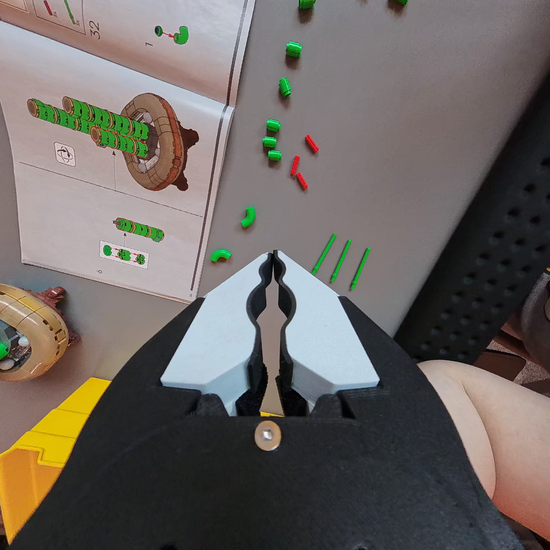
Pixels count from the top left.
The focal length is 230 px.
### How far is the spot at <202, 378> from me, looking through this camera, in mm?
roughly 65 mm

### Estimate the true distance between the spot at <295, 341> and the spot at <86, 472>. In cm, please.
roughly 5.7 cm

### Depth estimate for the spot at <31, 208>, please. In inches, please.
roughly 8.6 in

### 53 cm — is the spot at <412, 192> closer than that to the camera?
yes

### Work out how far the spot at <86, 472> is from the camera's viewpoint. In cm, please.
roughly 4.8 cm

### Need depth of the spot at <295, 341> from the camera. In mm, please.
roughly 77 mm

